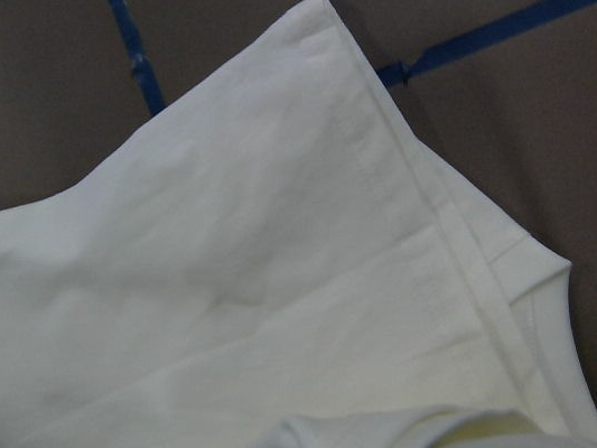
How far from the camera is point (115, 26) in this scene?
0.278m

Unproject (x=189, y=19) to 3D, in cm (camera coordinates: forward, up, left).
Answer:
(26.8, 10.7, 5.7)

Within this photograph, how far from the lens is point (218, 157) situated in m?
0.257

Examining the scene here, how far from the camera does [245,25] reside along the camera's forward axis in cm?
26.0

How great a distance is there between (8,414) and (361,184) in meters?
0.248

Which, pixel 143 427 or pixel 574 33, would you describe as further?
pixel 143 427

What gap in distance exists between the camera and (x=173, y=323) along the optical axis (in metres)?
0.274

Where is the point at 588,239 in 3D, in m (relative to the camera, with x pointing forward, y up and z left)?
(0.235, -0.007, -0.130)

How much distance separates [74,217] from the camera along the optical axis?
0.281 meters

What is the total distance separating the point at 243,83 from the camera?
0.834ft

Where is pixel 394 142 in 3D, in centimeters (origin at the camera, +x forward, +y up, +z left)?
(24.0, 3.8, -4.5)

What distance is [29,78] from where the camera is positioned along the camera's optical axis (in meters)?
0.291

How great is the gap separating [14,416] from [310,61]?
0.265 meters

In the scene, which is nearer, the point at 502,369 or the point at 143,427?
the point at 502,369

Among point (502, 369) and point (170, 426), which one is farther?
point (170, 426)

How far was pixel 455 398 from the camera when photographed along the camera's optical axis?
9.60 inches

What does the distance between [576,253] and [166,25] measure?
0.231m

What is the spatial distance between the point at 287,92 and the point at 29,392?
228 mm

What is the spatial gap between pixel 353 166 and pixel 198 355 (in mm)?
127

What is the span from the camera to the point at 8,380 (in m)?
0.303

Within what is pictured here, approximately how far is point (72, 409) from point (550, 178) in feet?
0.921
